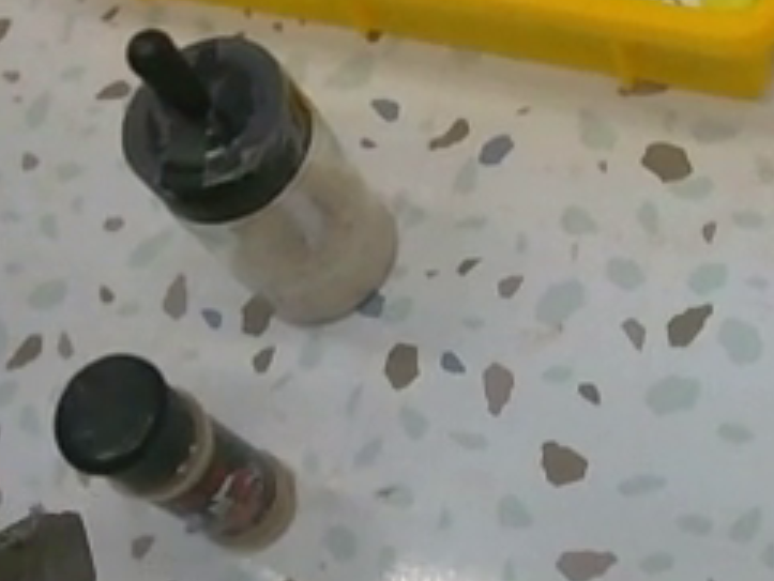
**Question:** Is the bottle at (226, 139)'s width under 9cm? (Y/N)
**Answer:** Y

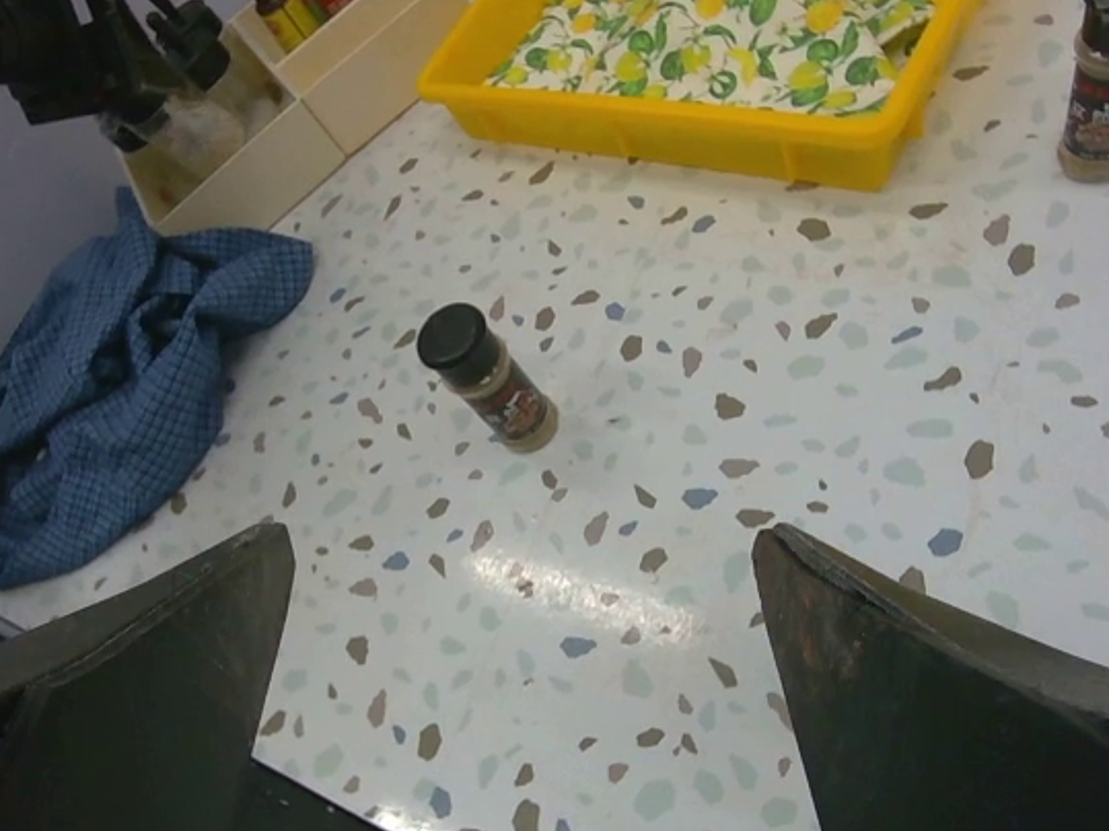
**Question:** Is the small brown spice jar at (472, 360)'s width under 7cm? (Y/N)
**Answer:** Y

